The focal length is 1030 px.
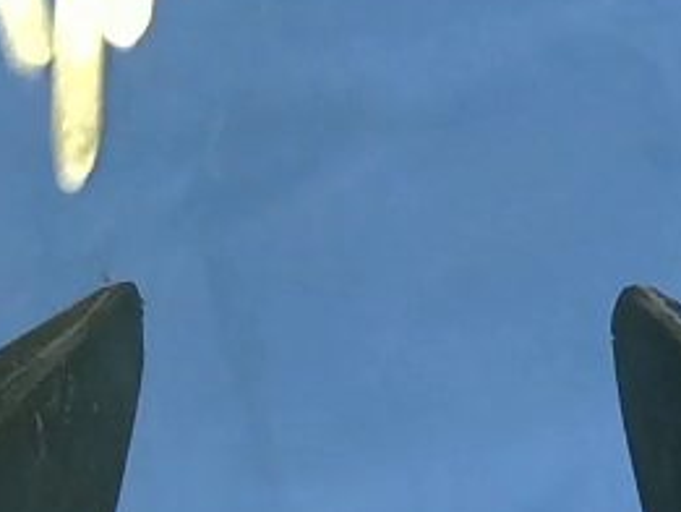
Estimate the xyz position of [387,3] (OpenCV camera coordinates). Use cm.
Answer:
(1.2, -6.3, 25.4)

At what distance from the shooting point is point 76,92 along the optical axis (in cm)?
26.1

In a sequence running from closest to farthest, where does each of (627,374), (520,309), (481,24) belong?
(627,374), (481,24), (520,309)

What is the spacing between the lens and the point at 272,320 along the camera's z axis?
0.28 m

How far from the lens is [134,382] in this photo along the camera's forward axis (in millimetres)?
147

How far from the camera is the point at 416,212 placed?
269 mm

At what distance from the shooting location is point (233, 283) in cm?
27.5

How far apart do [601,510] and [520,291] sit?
0.07m

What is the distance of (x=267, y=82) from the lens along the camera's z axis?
0.26 meters

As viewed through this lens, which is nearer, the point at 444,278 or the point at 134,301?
the point at 134,301

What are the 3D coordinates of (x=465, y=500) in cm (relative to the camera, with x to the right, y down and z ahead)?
(3.5, 6.8, 29.2)

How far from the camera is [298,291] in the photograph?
10.84 inches

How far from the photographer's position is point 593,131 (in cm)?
26.3

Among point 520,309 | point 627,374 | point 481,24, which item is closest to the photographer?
point 627,374

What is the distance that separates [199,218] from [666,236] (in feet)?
0.41

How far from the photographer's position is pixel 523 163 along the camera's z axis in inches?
10.46

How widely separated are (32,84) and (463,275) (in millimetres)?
121

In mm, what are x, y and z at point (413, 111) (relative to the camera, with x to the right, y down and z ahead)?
(19, -37, 262)

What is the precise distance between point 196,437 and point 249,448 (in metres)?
0.01

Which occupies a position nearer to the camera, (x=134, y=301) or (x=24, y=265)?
(x=134, y=301)

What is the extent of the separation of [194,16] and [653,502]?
17.3 centimetres

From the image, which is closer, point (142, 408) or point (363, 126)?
point (363, 126)

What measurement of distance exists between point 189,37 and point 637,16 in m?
0.11
